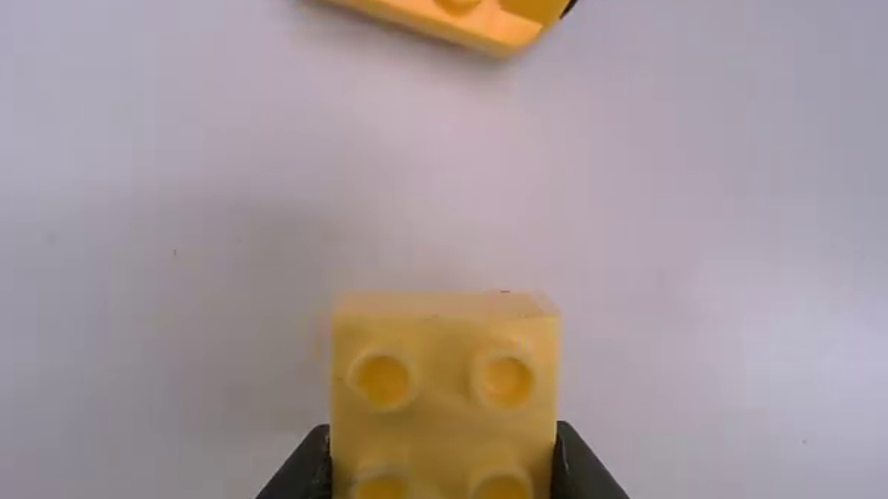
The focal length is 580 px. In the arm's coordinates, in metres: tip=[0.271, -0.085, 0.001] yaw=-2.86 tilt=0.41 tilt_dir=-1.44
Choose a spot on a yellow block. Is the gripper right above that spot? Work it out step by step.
Yellow block: at (444, 399)
Going straight down, the gripper lands at: (430, 458)
Error right in the picture ≈ 0.001 m
Error up in the picture ≈ 0.014 m
Picture right, in the arm's axes = (cos(yaw), sin(yaw)) = (cos(-2.86), sin(-2.86)) = (-0.961, -0.278)
Picture up, in the arm's axes = (-sin(yaw), cos(yaw)) = (0.278, -0.961)
Move = error right · picture right + error up · picture up = 0.001 · (-0.961, -0.278) + 0.014 · (0.278, -0.961) = (0.003, -0.014) m
New position = tip + move = (0.271, -0.085) + (0.003, -0.014) = (0.274, -0.099) m
Length of the move = √(0.003² + (-0.014)²) = 0.014 m
Lined up (within 0.02 m)? 0.014 < 0.02, so yes
